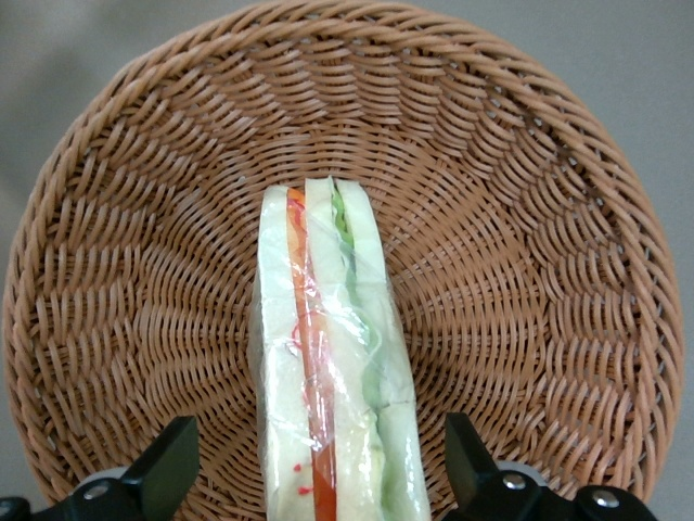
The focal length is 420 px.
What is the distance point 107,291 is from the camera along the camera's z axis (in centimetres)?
22.3

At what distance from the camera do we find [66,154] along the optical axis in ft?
0.60

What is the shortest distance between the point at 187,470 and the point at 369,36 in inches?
6.95

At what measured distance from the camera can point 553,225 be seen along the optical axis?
19.3 centimetres

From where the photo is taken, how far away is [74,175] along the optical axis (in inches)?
7.54

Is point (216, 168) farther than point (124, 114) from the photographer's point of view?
Yes

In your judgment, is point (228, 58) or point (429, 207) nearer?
point (228, 58)

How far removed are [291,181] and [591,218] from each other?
0.460 feet

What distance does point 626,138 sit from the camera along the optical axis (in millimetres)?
216

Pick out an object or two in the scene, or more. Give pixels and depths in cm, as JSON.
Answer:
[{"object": "sandwich", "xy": [326, 370], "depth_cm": 13.4}, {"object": "round brown wicker basket", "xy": [521, 217], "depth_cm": 20.6}]

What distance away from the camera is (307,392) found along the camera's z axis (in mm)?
130

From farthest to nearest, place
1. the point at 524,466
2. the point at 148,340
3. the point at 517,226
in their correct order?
the point at 148,340, the point at 517,226, the point at 524,466

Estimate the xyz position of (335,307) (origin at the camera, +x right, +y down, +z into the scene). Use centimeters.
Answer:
(-0.5, 1.5, 15.0)

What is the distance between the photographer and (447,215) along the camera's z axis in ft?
0.69

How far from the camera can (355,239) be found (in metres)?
0.17

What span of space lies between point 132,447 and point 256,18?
0.720 feet

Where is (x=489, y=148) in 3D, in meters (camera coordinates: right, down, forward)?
(0.064, -0.055, 0.194)

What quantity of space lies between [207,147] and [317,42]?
0.261 ft
